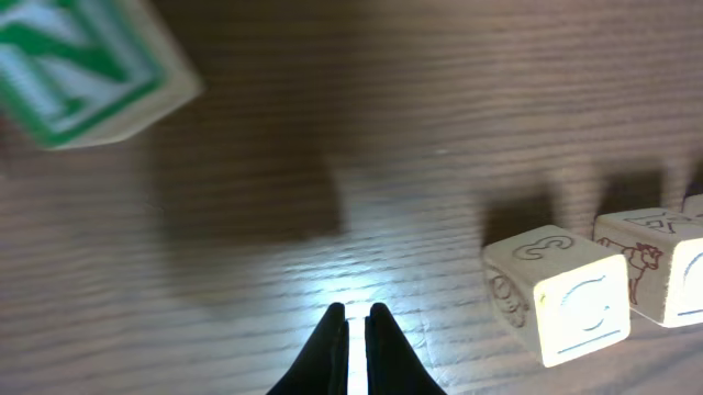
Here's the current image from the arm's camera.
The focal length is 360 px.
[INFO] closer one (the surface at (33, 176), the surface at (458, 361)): the surface at (33, 176)
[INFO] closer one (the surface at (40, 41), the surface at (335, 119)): the surface at (40, 41)
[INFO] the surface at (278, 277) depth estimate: 0.120 m
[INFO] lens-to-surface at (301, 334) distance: 0.126 m
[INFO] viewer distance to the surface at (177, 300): 0.116 m
